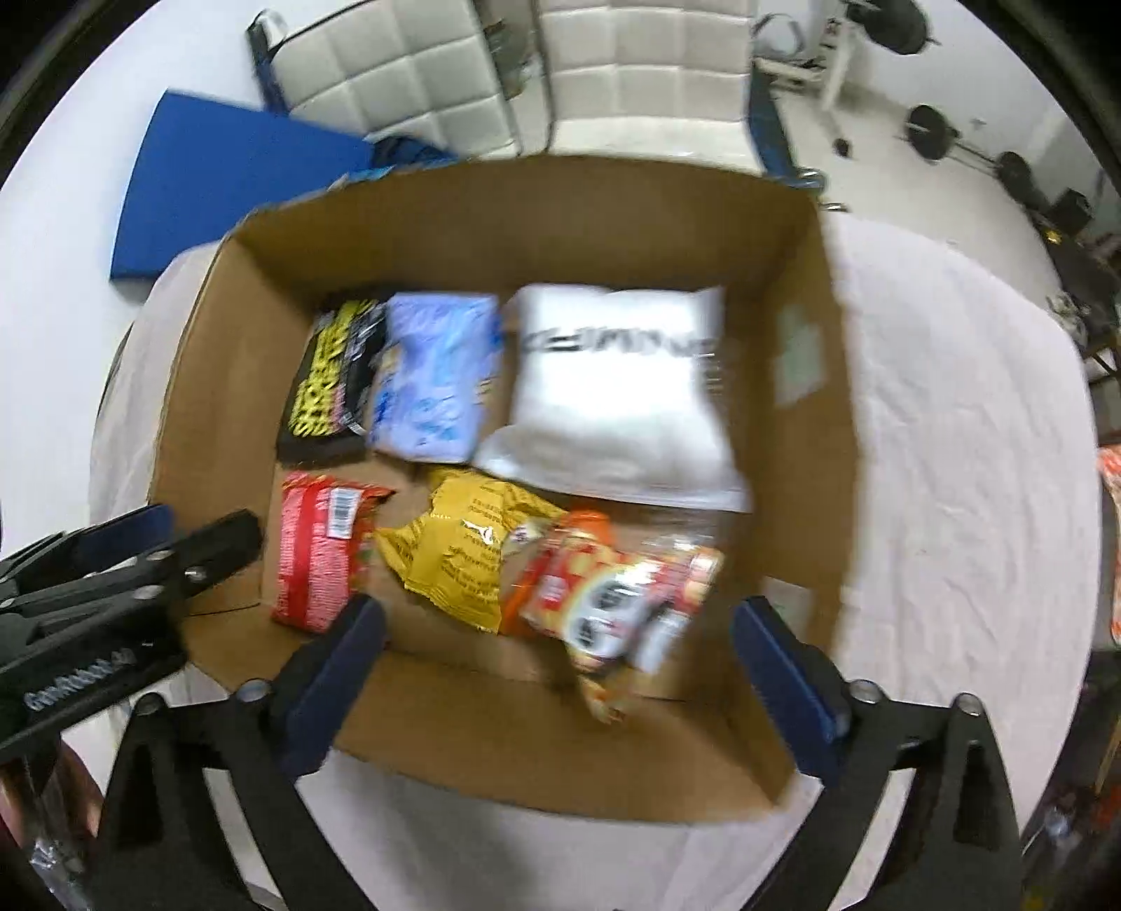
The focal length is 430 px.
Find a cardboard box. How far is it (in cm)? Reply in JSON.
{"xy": [464, 710], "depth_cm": 17.9}
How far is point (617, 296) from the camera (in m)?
0.190
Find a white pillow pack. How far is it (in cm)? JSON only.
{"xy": [613, 415], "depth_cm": 17.7}
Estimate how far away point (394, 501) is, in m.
0.249
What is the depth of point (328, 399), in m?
0.239
